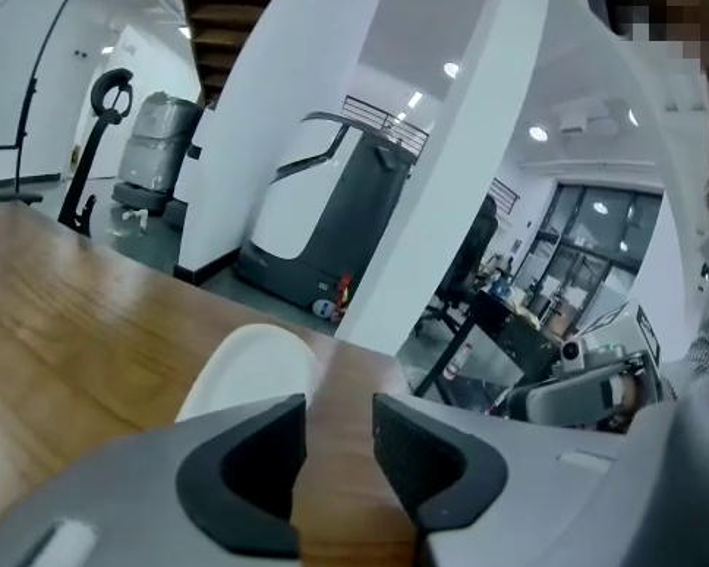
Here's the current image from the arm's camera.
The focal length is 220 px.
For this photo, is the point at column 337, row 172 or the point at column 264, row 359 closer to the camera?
The point at column 264, row 359
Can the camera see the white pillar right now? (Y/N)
Y
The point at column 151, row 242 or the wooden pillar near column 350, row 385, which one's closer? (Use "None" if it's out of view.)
None
